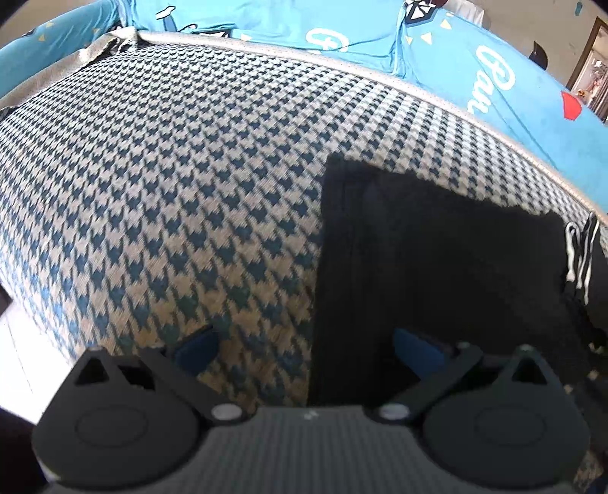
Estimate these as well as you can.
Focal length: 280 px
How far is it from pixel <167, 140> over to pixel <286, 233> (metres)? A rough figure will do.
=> 0.18 m.
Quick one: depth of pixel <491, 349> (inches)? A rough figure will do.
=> 7 in.
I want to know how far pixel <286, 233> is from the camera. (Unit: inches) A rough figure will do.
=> 8 in.
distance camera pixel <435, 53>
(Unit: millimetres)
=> 350 mm.
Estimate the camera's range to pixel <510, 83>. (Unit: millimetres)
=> 326 mm.
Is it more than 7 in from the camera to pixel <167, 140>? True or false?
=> True.
